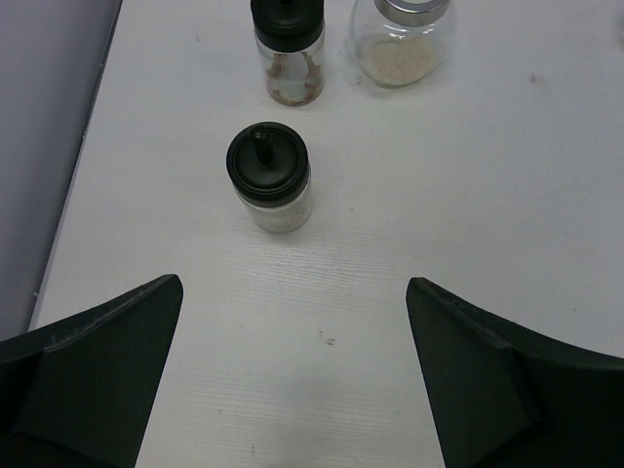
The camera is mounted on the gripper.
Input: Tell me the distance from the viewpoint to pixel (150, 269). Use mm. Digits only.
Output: 376
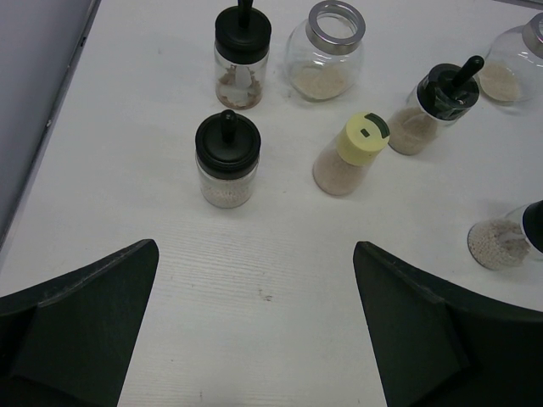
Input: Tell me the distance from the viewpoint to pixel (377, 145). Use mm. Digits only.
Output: 327
